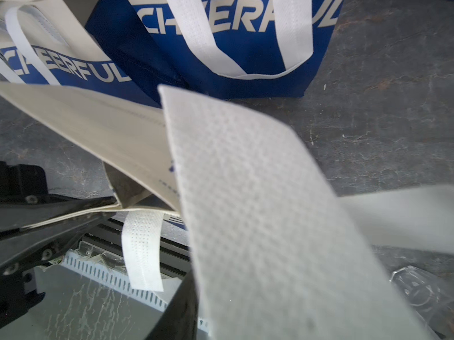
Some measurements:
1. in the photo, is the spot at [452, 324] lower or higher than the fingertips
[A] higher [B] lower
[B] lower
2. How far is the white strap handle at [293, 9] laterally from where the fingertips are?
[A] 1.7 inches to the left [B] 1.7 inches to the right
[B] 1.7 inches to the right
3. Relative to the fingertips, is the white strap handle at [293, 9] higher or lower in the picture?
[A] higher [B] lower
[A] higher
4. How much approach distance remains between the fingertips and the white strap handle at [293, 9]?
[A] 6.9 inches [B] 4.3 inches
[B] 4.3 inches
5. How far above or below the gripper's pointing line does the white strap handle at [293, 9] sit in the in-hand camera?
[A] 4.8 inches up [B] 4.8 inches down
[A] 4.8 inches up
